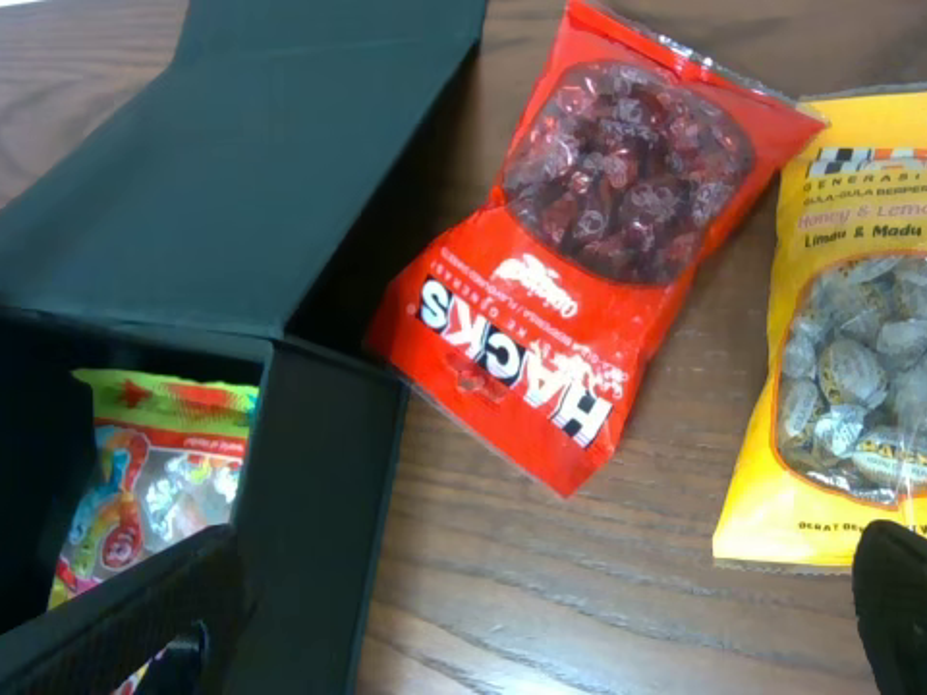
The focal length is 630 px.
Question: Calculate the tool-frame translation, excluding approach, that aligns the gripper with the lid.
Answer: 142 millimeters left, then 11 millimeters up

Question: Say how far the tool tip is from the gummy packet at pixel 528,311.
Answer: About 138 millimeters

Question: What's the camera's distance to the lid?
Answer: About 243 millimeters

